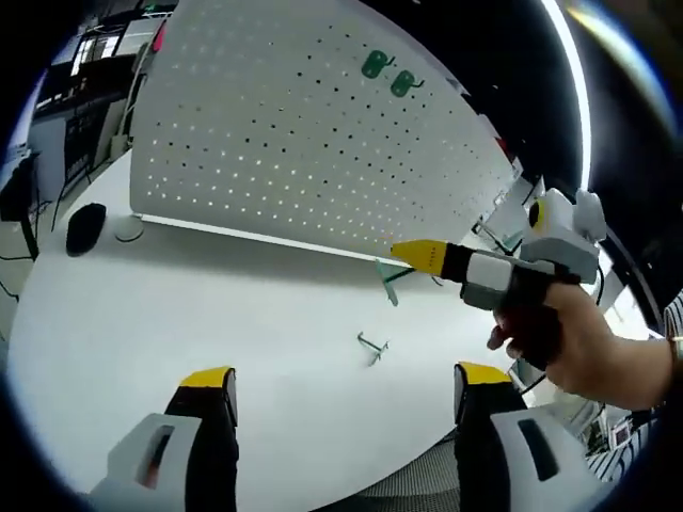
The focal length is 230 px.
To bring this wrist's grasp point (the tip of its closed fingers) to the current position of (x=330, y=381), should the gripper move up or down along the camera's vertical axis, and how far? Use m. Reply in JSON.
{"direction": "down", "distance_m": 0.086}

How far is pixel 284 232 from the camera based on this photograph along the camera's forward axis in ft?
1.188

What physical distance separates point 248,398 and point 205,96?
1.102 feet

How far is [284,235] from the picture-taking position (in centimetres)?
36.6

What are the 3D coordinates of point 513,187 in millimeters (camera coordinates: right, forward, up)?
(3871, 3846, 1719)

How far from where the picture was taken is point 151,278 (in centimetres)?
20.1

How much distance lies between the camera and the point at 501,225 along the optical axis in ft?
13.162

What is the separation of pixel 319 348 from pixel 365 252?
245 mm

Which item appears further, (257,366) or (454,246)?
(257,366)

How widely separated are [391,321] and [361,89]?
14.06 inches

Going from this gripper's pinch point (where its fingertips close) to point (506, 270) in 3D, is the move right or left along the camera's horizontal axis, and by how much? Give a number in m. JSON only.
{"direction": "right", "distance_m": 0.110}

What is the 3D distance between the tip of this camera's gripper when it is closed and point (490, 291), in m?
0.106

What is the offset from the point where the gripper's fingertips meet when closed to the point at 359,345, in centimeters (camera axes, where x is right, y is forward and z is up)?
(2.4, 17.3, -6.3)

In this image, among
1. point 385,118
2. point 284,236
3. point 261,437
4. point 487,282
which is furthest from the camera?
point 284,236

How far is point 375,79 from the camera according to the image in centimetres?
22.3

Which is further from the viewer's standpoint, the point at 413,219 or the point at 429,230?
the point at 429,230

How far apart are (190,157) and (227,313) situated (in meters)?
0.207

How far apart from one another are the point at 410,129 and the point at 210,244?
0.347m

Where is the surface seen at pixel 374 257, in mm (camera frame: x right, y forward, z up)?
(66, 487, 11)

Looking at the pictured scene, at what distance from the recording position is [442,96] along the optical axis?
0.257m

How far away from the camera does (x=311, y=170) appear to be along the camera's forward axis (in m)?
0.300

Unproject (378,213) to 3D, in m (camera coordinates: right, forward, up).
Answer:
(0.063, 0.398, 0.088)

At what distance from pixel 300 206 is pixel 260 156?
103mm

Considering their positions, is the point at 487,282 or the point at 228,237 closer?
the point at 487,282

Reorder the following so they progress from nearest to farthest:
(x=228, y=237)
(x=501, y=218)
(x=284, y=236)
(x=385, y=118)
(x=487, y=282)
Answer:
(x=487, y=282) → (x=385, y=118) → (x=228, y=237) → (x=284, y=236) → (x=501, y=218)

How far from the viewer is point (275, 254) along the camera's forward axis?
35.2cm

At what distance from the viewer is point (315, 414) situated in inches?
7.73
